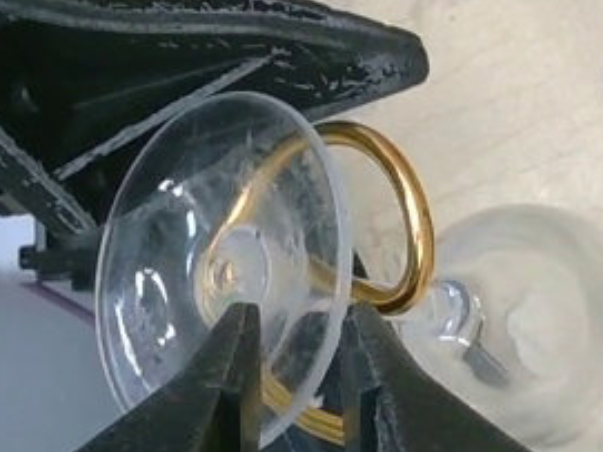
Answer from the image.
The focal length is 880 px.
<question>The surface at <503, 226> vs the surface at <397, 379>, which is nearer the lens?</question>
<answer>the surface at <397, 379></answer>
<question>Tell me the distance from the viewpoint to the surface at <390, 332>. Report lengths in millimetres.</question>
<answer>I'd estimate 123 millimetres.</answer>
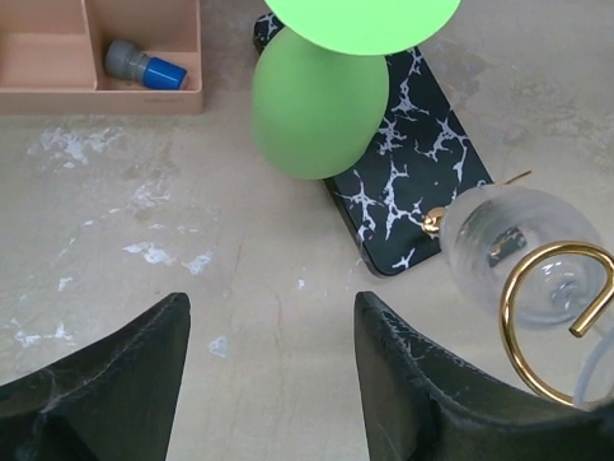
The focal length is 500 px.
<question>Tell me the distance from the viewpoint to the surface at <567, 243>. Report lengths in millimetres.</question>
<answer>I'd estimate 165 millimetres.</answer>
